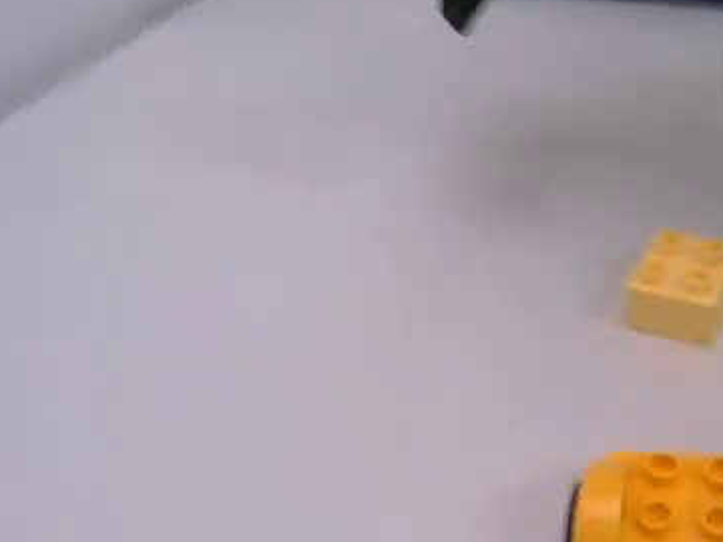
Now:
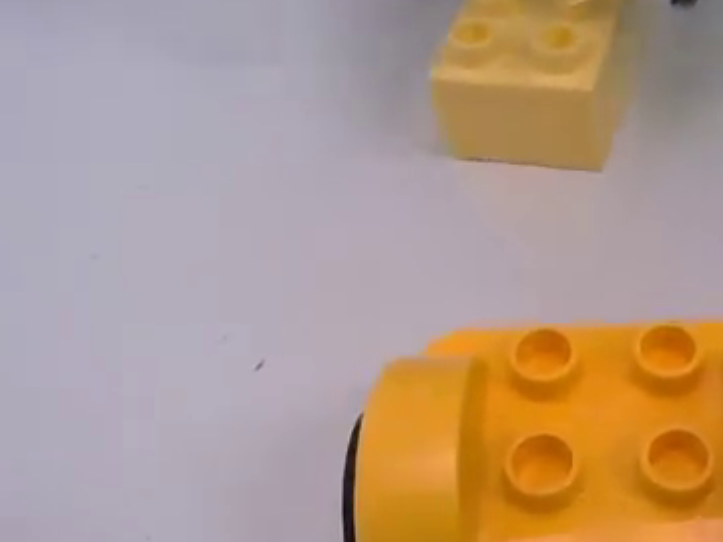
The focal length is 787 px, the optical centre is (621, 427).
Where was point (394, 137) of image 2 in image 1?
[595, 312]
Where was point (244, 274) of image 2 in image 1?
[505, 377]
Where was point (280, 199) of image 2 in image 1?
[527, 339]
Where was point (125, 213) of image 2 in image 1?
[440, 335]
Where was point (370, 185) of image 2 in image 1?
[579, 338]
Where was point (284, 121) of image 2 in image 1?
[532, 294]
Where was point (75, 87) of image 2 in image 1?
[413, 259]
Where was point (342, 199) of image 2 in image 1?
[562, 344]
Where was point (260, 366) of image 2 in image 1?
[511, 428]
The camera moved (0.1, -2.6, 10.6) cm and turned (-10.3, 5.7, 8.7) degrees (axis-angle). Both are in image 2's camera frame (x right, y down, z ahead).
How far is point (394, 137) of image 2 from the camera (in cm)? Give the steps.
Same point in image 1: (595, 312)
Lens distortion: small
Without the rotation = (595, 312) rotated by (10.3, -5.7, -8.7) degrees = (484, 172)
Parallax in x = 484 - 394 = 90 px
Pixels from centre = 484 - 621 = -137 px
Depth = (focal length * move right - pixels from centre * move ahead) / parallax = (787 * 0.1 - (-137) * 10.6) / 90 = (78.7 - (-1452.2)) / 90 = 1530.9 / 90 = 17.0 cm
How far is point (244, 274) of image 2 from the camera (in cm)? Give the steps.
Same point in image 1: (505, 377)
Lens distortion: small
Without the rotation = (505, 377) rotated by (10.3, -5.7, -8.7) degrees = (402, 255)
Parallax in x = 402 - 244 = 158 px
Pixels from centre = 402 - 621 = -219 px
Depth = (focal length * move right - pixels from centre * move ahead) / parallax = (787 * 0.1 - (-219) * 10.6) / 158 = (78.7 - (-2321.4)) / 158 = 2400.1 / 158 = 15.2 cm
